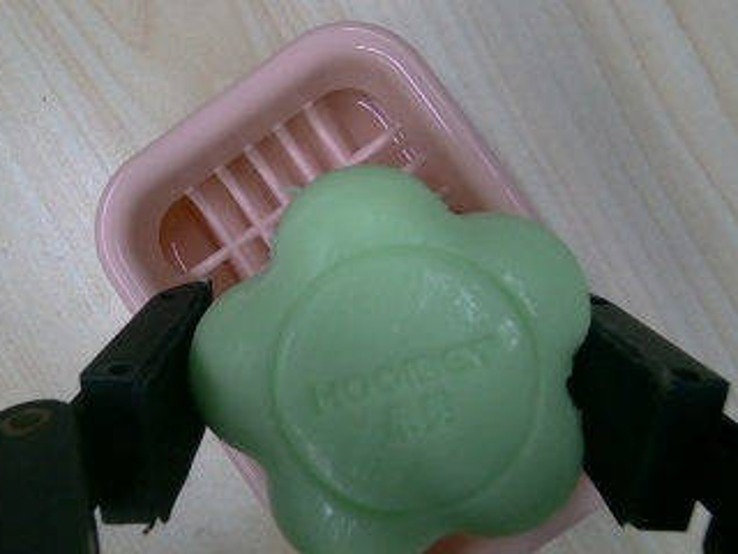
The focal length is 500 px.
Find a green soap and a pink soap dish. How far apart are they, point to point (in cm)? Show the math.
Green soap: at (381, 358), depth ≈ 6.7 cm
Pink soap dish: at (340, 105), depth ≈ 12.2 cm
Gap across the image ≈ 5.3 cm
Depth gap = 12.2 - 6.7 = 5.5 cm
Total distance = sqrt(gap across the image^2 + depth gap^2) = sqrt(5.3^2 + 5.5^2) = 7.6 cm
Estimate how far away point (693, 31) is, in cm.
13.6
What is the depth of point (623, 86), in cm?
13.8
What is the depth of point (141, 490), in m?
0.07
